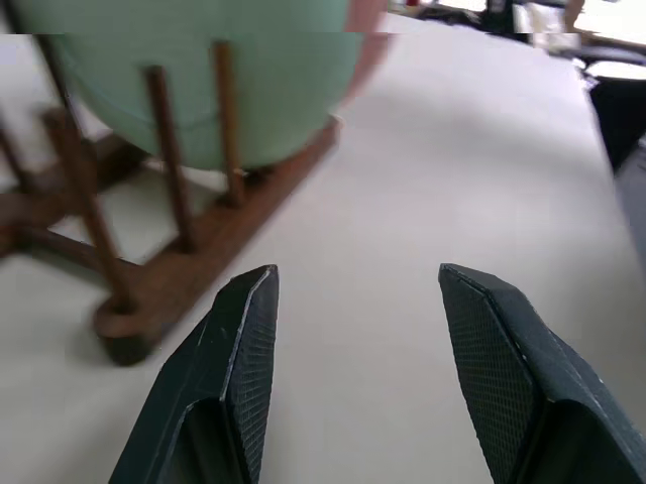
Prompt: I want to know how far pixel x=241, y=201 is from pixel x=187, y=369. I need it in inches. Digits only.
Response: 5.7

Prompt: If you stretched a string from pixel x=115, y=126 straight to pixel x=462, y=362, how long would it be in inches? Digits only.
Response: 8.2

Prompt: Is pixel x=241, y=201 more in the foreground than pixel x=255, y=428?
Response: nope

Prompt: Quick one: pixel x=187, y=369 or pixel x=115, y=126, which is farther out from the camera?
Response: pixel x=115, y=126

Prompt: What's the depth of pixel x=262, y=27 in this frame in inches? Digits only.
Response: 5.9

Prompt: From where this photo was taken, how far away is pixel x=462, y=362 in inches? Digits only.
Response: 3.6

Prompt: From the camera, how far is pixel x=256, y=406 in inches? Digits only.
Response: 2.9

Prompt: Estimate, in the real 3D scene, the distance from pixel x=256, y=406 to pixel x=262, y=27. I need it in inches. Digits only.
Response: 5.4

